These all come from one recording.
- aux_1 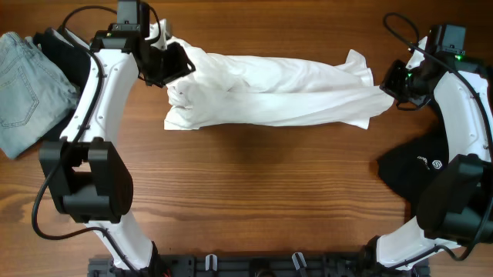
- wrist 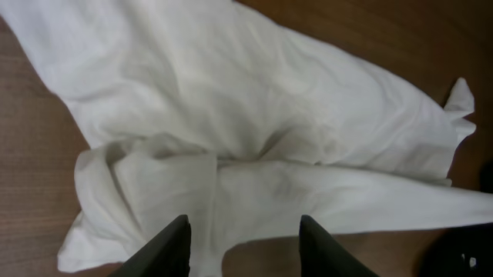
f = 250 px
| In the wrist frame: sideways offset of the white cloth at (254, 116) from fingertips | 8 mm to the right |
